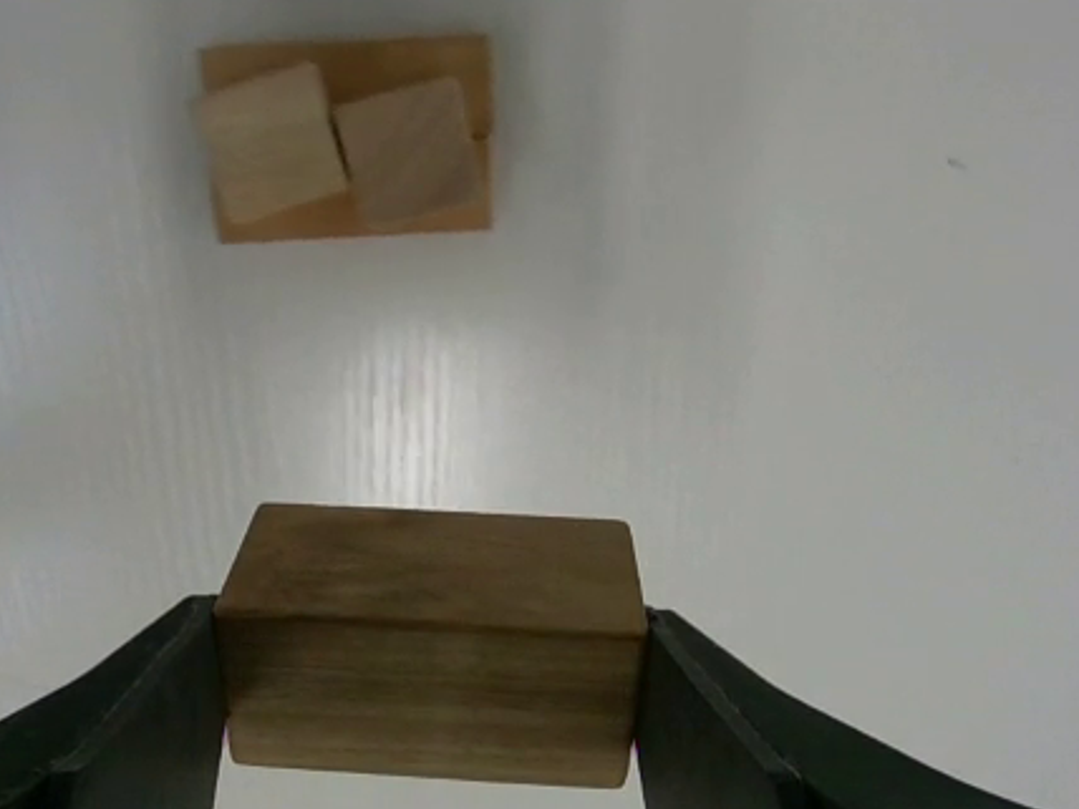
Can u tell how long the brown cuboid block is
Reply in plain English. I'd say 58 mm.
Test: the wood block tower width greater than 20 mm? yes
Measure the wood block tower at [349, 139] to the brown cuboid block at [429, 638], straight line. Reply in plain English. They're about 146 mm apart.
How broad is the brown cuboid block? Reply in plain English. About 39 mm across.
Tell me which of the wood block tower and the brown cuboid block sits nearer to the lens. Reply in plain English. The nearer one is the brown cuboid block.
